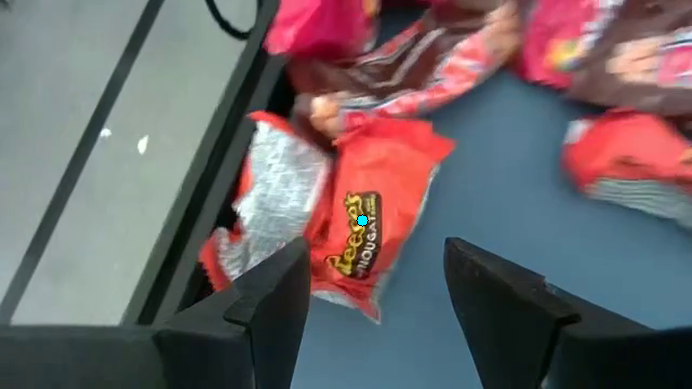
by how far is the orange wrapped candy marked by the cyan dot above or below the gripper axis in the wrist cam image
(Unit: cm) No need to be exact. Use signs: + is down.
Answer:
-1
